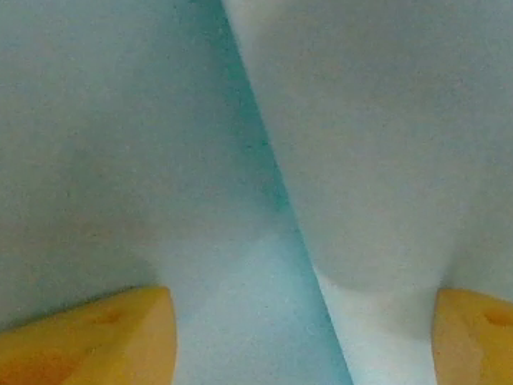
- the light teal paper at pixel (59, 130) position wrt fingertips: Left by 3.4 cm, up by 3.5 cm, back by 0.1 cm.
